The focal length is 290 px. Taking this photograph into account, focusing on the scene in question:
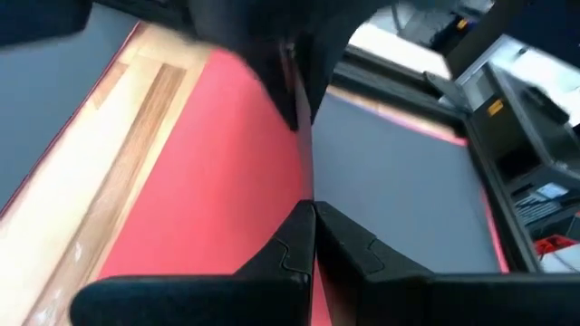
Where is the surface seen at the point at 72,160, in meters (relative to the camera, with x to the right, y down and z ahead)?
(-0.137, -0.002, 0.184)

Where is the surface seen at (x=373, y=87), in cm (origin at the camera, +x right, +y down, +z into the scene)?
(9.6, -8.6, 33.2)

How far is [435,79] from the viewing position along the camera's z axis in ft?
1.238

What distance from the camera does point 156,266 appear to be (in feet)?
0.547

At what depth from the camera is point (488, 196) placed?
0.298 m

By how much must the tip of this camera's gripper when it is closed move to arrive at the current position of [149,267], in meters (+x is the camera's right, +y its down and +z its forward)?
(-0.089, 0.041, 0.056)

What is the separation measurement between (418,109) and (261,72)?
11.13 inches

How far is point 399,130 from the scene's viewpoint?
324 mm

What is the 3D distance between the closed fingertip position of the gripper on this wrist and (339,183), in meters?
0.145

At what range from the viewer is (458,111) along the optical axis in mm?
360

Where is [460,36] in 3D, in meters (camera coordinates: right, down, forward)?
(1.005, -0.739, 1.698)

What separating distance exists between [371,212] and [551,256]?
6.116 ft

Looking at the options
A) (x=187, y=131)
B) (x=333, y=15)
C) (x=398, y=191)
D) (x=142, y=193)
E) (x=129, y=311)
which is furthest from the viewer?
(x=398, y=191)

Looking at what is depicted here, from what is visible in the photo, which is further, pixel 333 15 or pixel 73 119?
pixel 73 119

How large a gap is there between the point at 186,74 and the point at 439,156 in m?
0.273

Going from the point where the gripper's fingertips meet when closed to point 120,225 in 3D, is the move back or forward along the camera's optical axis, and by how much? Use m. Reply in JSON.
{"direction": "forward", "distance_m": 0.063}

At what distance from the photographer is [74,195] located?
173 millimetres

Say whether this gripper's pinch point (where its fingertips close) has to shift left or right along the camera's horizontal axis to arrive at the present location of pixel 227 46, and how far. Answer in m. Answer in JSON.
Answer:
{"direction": "left", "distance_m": 0.031}

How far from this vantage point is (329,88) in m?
0.324

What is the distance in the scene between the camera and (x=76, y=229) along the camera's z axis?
0.536 feet

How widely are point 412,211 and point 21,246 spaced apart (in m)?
0.272

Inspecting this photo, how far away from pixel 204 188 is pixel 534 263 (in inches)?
11.07

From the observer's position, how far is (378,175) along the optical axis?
273 mm

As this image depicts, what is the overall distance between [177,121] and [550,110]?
108.8 cm

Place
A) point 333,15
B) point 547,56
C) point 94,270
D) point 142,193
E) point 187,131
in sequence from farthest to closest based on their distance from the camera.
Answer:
1. point 547,56
2. point 187,131
3. point 142,193
4. point 94,270
5. point 333,15

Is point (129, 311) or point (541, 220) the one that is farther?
point (541, 220)

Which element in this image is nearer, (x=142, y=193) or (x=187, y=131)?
(x=142, y=193)
